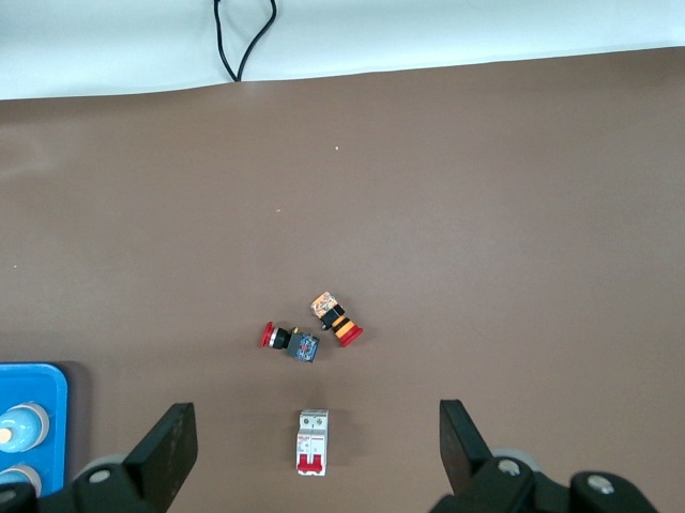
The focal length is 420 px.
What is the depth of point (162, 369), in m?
0.60
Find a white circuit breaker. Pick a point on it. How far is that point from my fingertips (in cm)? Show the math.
Where the fingertips would meet: pixel (317, 408), depth ≈ 16.4 cm
White circuit breaker: pixel (311, 441), depth ≈ 52.4 cm
Forward = object depth − fingertip depth = 52.4 − 16.4 = 36.0 cm
Right of the fingertips ≈ -3.1 cm
Down from the fingertips ≈ 17.4 cm
Total distance = √(forward² + right² + down²) = √(36.0² + (-3.1)² + 17.4²) = 40.1 cm
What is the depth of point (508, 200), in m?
0.61
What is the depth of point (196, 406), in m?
0.59
